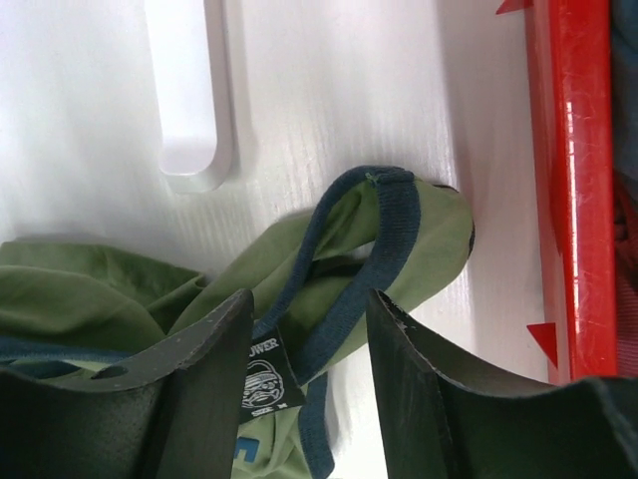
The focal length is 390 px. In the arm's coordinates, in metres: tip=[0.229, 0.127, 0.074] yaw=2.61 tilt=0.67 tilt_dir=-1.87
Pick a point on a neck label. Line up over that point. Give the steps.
Neck label: pixel (261, 376)
Going straight down, the gripper lands at: (327, 263)
Gap right in the picture: about -0.025 m
Gap up in the picture: about -0.045 m
Picture right, in the arm's axes = (cos(yaw), sin(yaw)) = (cos(2.61), sin(2.61)) = (-0.862, 0.507)
Picture up, in the arm's axes = (-sin(yaw), cos(yaw)) = (-0.507, -0.862)
Move = gap right * picture right + gap up * picture up = -0.025 * (-0.862, 0.507) + (-0.045) * (-0.507, -0.862) = (0.044, 0.026) m
Target = tip + move = (0.229, 0.127) + (0.044, 0.026) = (0.273, 0.153) m
Length of the move = sqrt(0.044^2 + 0.026^2) = 0.051 m
Lined up before the move (within 0.02 m)? 0.051 >= 0.02, so no
